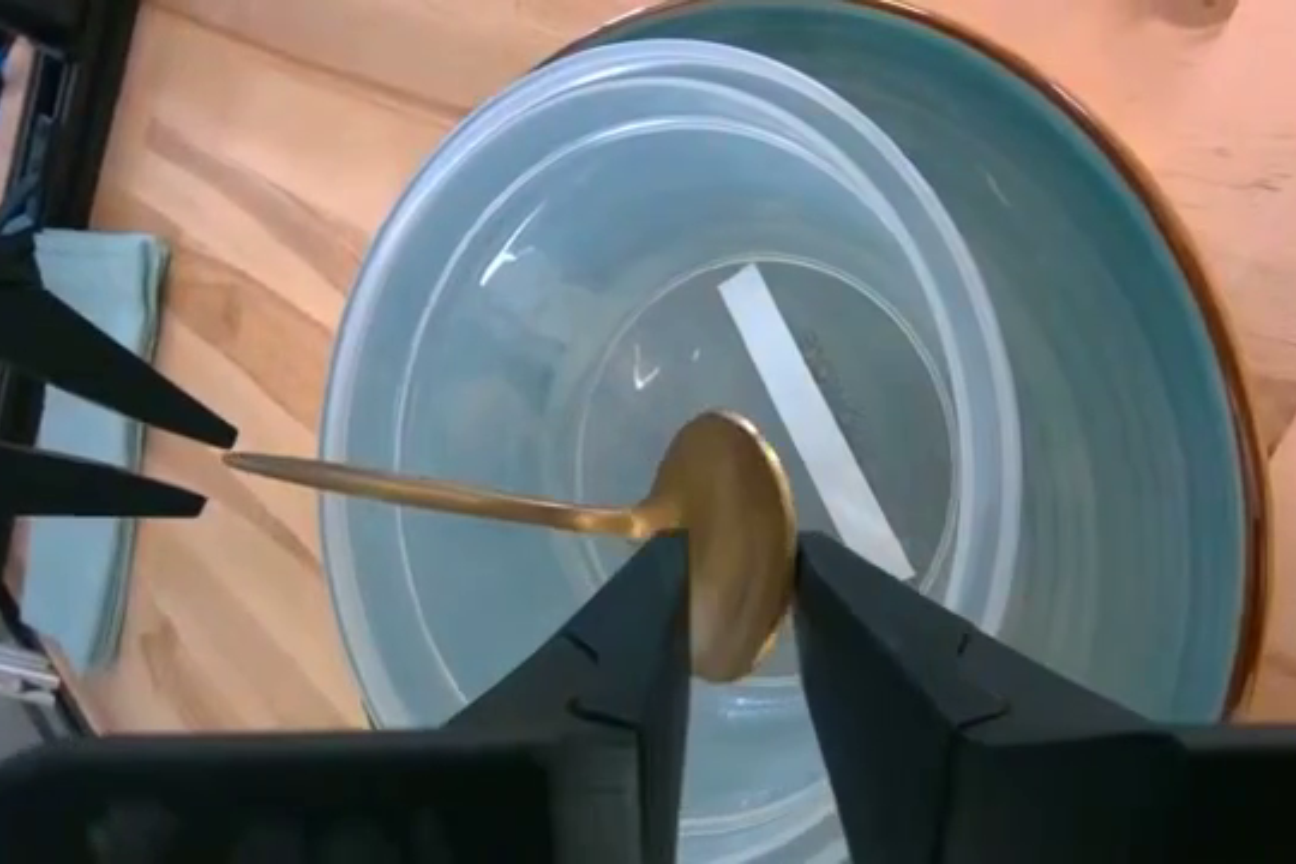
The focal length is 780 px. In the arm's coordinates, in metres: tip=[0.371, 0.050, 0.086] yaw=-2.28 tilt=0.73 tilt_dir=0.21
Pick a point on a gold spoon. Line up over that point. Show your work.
Gold spoon: at (718, 500)
Spot straight below the gripper: (759, 565)
Gap right in the picture ≈ -0.009 m
Gap up in the picture ≈ 0.008 m
Picture right, in the arm's axes = (cos(yaw), sin(yaw)) = (cos(-2.28), sin(-2.28)) = (-0.651, -0.759)
Picture up, in the arm's axes = (-sin(yaw), cos(yaw)) = (0.759, -0.651)
Move = gap right × picture right + gap up × picture up = -0.009 × (-0.651, -0.759) + 0.008 × (0.759, -0.651) = (0.012, 0.002) m
New position = tip + move = (0.371, 0.050) + (0.012, 0.002) = (0.383, 0.052) m
Length of the move = √(0.012² + 0.002²) = 0.012 m
Lined up already (within 0.02 m)? 0.012 < 0.02, so yes
